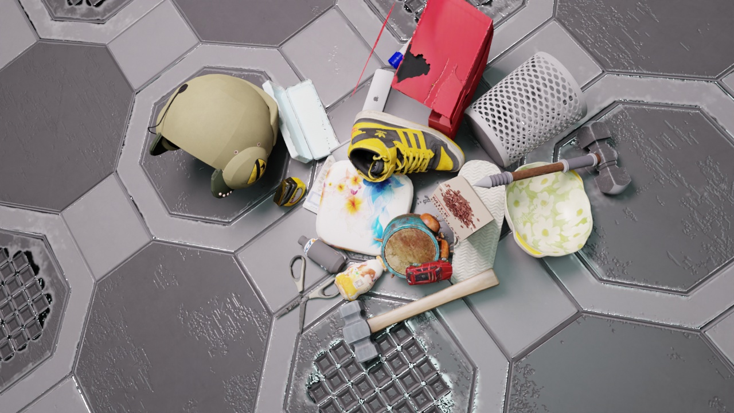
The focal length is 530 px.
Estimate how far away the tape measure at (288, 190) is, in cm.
114.6
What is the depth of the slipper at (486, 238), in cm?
106.4
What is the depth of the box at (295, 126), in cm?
116.8
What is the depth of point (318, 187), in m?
1.16
